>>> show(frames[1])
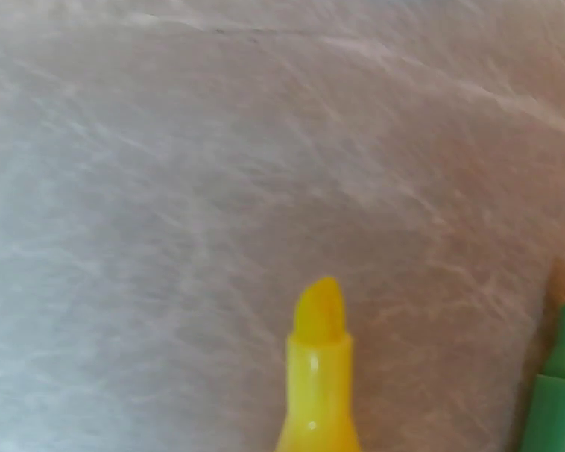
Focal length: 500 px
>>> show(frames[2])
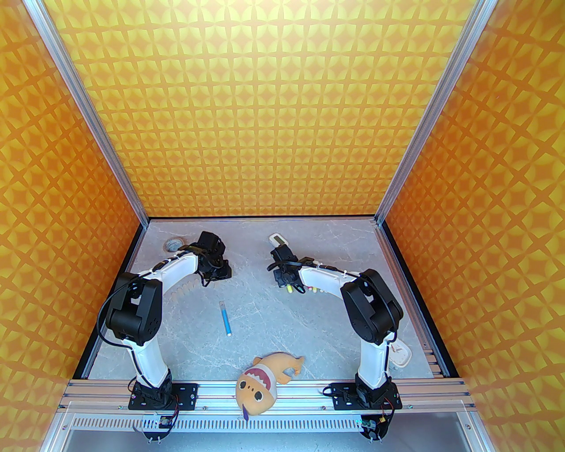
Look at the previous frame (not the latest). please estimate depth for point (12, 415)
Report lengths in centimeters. 11.3
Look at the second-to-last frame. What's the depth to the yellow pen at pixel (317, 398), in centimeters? 5.8
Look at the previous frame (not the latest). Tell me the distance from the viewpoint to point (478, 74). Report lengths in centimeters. 13.0
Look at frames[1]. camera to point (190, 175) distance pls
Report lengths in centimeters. 12.3
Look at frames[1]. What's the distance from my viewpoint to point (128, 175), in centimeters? 12.3
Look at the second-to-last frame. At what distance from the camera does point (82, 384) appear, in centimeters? 11.5
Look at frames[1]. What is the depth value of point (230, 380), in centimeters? 11.6
